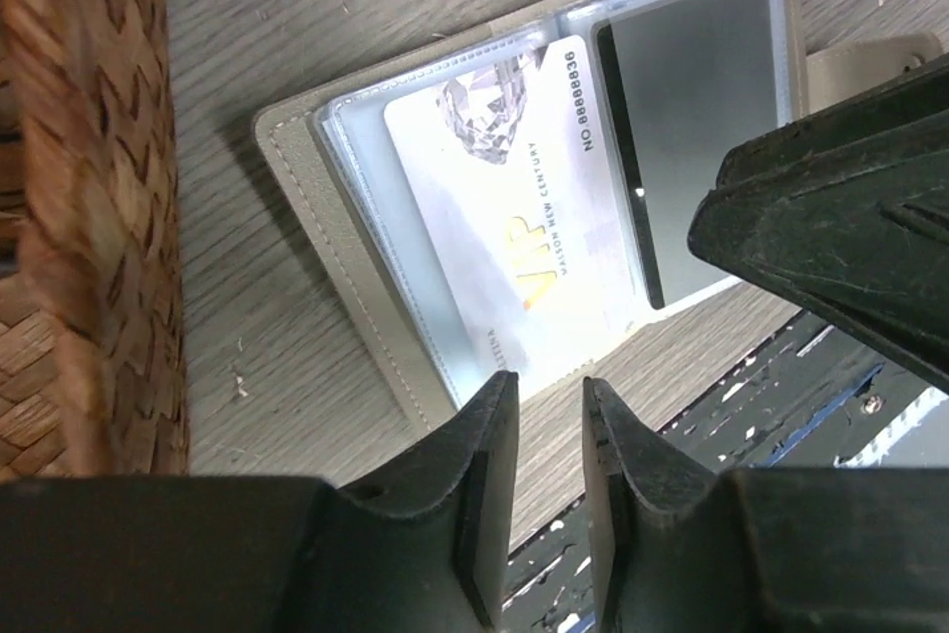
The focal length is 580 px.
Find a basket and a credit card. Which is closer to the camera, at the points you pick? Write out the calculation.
Basket: at (89, 366), depth ~ 6.0 cm
Credit card: at (496, 134), depth ~ 13.8 cm
Comparison: 6.0 < 13.8
Answer: basket
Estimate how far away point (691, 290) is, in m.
0.188
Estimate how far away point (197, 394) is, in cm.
14.3
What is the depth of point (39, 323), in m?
0.121
